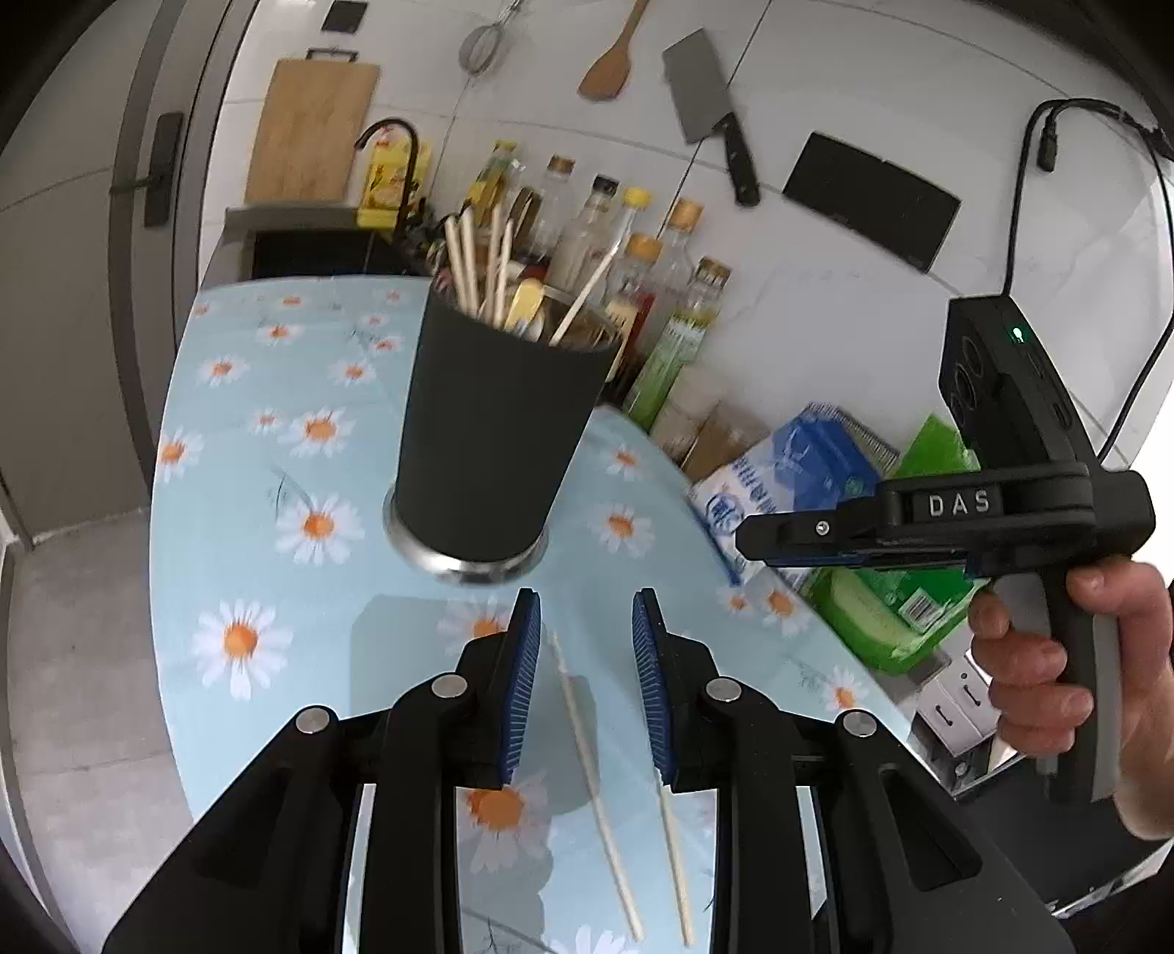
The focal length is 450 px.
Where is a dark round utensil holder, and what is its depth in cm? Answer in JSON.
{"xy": [499, 409], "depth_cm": 20.6}
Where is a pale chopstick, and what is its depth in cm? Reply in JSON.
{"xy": [560, 664], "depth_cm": 25.5}
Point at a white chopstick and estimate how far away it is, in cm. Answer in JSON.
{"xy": [572, 312], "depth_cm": 25.8}
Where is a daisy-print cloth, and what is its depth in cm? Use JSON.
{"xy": [283, 597], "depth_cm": 21.3}
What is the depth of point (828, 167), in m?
0.317
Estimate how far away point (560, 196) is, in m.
0.520
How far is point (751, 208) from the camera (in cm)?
40.0
